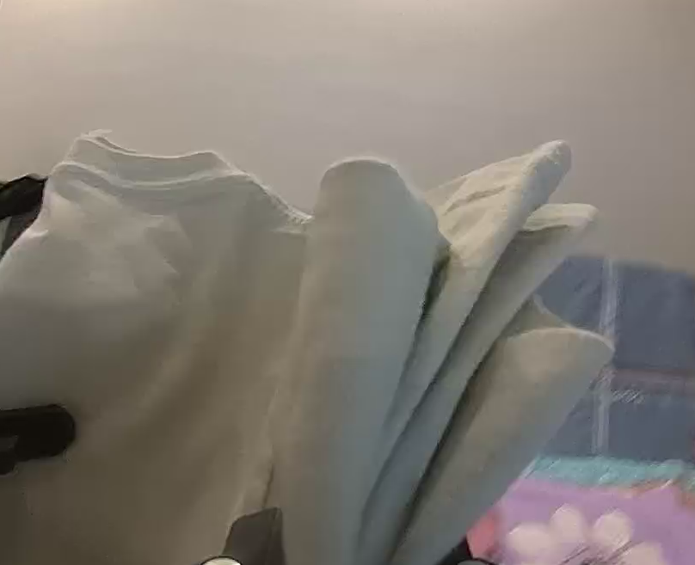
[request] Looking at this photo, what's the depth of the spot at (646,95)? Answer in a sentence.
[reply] Along the camera's viewing axis, the spot at (646,95) is 4.0 feet out.
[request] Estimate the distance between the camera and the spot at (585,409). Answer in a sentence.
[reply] From the viewpoint of this photo, the spot at (585,409) is 3.3 feet away.
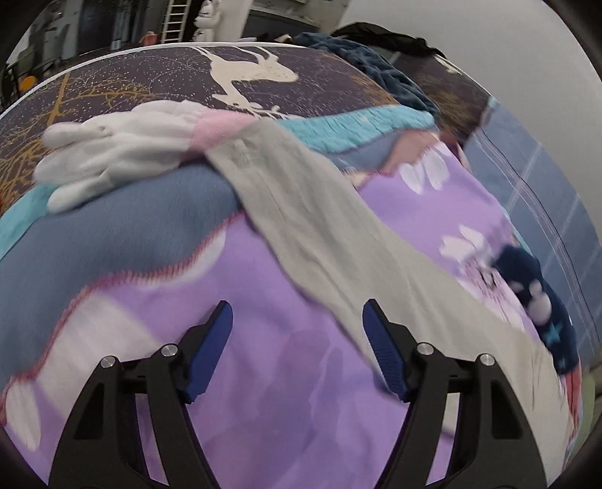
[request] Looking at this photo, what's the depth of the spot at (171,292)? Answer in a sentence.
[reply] Along the camera's viewing axis, the spot at (171,292) is 0.3 feet out.
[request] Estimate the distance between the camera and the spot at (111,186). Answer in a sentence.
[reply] From the viewpoint of this photo, the spot at (111,186) is 0.3 feet away.
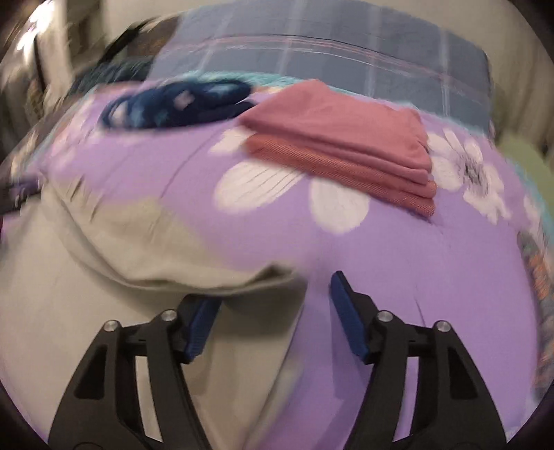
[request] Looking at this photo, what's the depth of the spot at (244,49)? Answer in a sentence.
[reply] Along the camera's viewing axis, the spot at (244,49) is 2.0 feet out.
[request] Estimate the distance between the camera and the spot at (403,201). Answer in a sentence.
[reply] From the viewpoint of this photo, the spot at (403,201) is 0.5 feet away.
